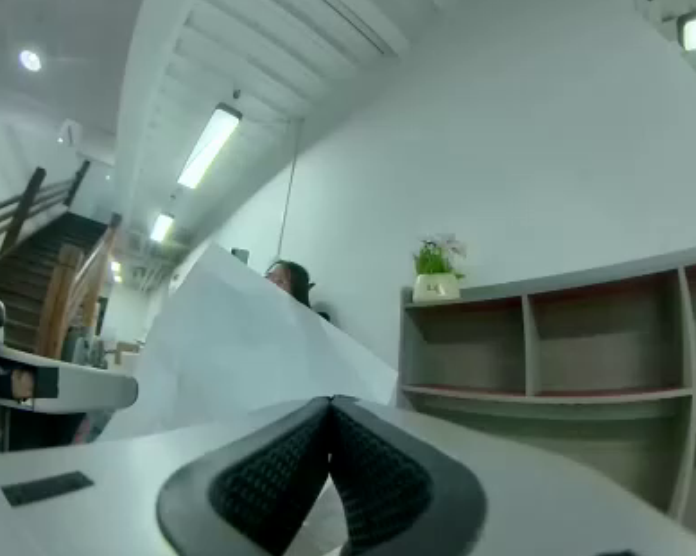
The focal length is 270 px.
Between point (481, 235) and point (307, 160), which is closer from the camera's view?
point (481, 235)

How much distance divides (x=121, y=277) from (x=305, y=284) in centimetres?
461.4

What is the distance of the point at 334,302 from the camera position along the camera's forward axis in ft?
3.706

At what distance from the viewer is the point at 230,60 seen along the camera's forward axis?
4.883 ft

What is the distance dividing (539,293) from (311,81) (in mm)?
2006

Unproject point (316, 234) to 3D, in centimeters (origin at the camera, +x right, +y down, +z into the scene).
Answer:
(-16.1, -22.5, 136.8)

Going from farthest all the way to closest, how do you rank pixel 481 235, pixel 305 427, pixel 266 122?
pixel 266 122 > pixel 481 235 > pixel 305 427

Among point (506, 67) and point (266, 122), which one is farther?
point (266, 122)

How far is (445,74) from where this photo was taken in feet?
3.228

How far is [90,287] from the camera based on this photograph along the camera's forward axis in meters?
2.604

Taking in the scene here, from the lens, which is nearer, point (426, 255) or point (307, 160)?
point (426, 255)

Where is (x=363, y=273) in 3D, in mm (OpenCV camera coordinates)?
(60, -17, 1054)

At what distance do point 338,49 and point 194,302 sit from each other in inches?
78.57

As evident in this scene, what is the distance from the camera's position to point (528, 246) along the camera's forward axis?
24.95 inches

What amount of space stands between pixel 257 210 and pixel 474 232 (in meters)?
1.765

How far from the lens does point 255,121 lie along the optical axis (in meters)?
2.021

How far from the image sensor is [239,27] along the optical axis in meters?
1.275

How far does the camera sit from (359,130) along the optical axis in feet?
4.405

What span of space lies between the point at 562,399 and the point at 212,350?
0.564m

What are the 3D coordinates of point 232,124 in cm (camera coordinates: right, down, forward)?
(-79.8, -105.8, 160.5)

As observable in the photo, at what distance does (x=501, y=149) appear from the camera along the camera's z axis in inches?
29.09

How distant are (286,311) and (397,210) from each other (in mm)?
870

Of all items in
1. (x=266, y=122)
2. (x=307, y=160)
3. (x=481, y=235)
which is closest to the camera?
(x=481, y=235)
